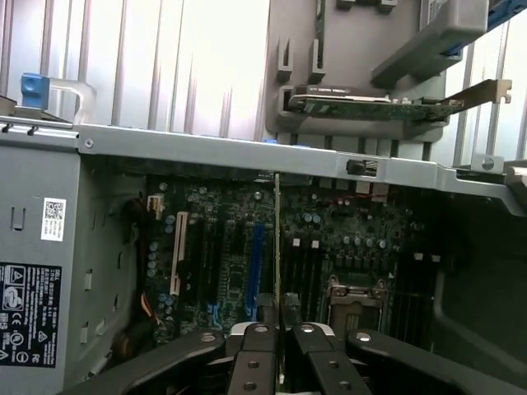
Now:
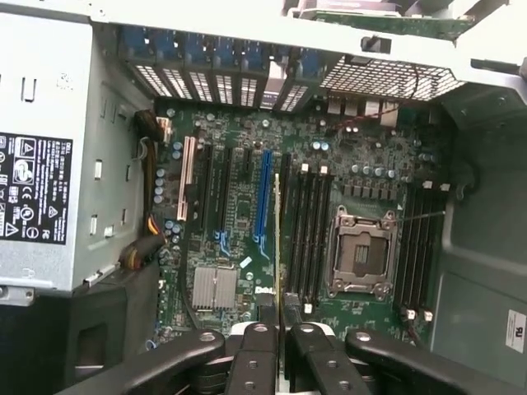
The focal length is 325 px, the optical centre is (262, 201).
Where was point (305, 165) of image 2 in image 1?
[297, 240]
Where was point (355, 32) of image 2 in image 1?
[340, 156]
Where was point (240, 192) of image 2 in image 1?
[232, 263]
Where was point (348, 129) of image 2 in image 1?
[340, 202]
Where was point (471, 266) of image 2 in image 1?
[461, 342]
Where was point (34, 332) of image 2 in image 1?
out of view
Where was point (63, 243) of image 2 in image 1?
[53, 366]
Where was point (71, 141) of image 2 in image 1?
[60, 267]
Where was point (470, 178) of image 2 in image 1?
[460, 251]
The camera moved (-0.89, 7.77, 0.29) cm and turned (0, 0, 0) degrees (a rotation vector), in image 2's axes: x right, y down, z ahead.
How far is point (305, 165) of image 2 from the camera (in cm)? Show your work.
Same point in image 1: (297, 240)
Lens distortion: small
With the camera's turn undone = (297, 240) rotated by (0, 0, 0) degrees = (297, 240)
Parallax in y = 240 - 165 = 75 px
Pixels from centre = 240 - 201 = 39 px
Depth = (focal length × move down - pixels from centre × move ahead) / parallax = (325 × 7.77 - 39 × 0.29) / 75 = (2525.25 - 11.31) / 75 = 2513.94 / 75 = 33.5 cm
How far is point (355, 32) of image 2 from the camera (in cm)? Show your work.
Same point in image 1: (340, 156)
Lens distortion: small
With the camera's turn undone = (340, 156) rotated by (0, 0, 0) degrees = (340, 156)
Parallax in y = 156 - 32 = 124 px
Pixels from centre = 156 - 201 = -45 px
Depth = (focal length × move down - pixels from centre × move ahead) / parallax = (325 × 7.77 - (-45) × 0.29) / 124 = (2525.25 - (-13.05)) / 124 = 2538.3 / 124 = 20.5 cm
